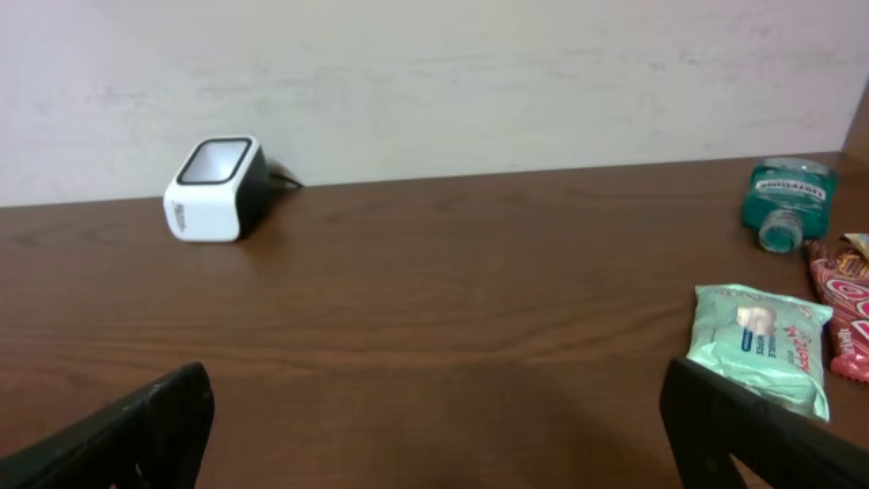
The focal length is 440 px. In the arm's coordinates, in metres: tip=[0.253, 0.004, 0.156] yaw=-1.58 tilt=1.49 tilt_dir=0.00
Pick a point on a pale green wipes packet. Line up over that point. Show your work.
Pale green wipes packet: pixel (755, 337)
Where the gripper would land: below the picture
Error right in the picture ≈ 0.195 m
Error up in the picture ≈ 0.149 m
Picture right, in the arm's axes = (cos(yaw), sin(yaw)) = (cos(-1.58), sin(-1.58)) = (-0.009, -1.000)
Picture up, in the arm's axes = (-sin(yaw), cos(yaw)) = (1.000, -0.009)
Move = error right · picture right + error up · picture up = 0.195 · (-0.009, -1.000) + 0.149 · (1.000, -0.009) = (0.147, -0.196) m
Goal = tip + move = (0.253, 0.004) + (0.147, -0.196) = (0.400, -0.192) m
Distance to move = √(0.147² + (-0.196)²) = 0.245 m
Lined up to begin with (within 0.02 m)? 0.245 ≥ 0.02, so no
